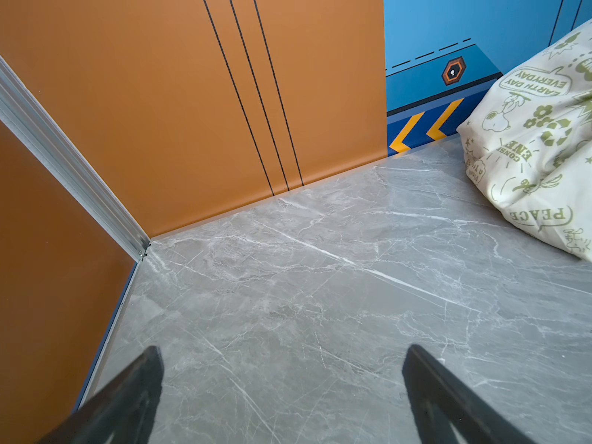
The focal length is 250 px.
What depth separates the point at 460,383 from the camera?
0.247 feet

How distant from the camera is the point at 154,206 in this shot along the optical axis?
1.802 ft

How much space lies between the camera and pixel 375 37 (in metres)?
0.44

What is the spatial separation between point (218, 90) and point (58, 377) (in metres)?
0.49

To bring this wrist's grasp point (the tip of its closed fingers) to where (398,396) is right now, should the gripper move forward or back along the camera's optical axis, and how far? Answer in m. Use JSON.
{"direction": "forward", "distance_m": 0.155}

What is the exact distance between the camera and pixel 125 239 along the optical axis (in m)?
0.55

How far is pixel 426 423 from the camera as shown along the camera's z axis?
0.280 feet

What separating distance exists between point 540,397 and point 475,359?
4.7 centimetres

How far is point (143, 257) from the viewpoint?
20.93 inches

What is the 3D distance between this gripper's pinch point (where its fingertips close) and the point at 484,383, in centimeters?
25.0

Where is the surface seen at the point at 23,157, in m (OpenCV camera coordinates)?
(-0.446, -0.098, 0.384)

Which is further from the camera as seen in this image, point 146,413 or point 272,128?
point 272,128

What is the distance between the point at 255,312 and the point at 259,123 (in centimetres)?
33.0

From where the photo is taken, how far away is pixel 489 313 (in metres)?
0.28

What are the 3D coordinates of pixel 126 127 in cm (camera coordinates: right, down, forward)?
(-31.6, -16.4, 44.6)

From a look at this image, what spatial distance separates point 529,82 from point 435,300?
316mm

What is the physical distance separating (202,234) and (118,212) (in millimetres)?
195

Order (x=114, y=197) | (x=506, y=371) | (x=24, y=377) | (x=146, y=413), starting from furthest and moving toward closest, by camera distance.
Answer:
(x=114, y=197) → (x=24, y=377) → (x=506, y=371) → (x=146, y=413)

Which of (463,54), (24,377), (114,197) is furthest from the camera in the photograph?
(114,197)

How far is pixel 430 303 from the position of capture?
0.996 ft

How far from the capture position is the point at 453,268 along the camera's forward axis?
0.33 meters

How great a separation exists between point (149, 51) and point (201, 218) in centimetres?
32.2

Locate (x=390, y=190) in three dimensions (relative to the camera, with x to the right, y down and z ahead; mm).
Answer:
(172, -54, 463)

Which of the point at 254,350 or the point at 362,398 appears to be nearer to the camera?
the point at 362,398

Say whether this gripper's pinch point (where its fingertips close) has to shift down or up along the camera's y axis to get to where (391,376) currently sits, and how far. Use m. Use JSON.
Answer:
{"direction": "down", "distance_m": 0.099}

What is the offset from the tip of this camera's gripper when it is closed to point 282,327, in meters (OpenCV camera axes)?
(-0.014, 0.080, 0.234)

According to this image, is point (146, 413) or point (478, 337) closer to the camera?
point (146, 413)
